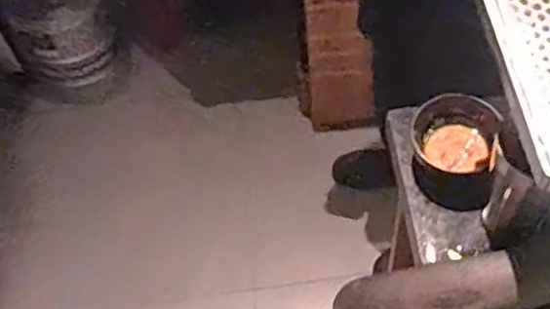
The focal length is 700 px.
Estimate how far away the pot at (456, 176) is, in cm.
85.5
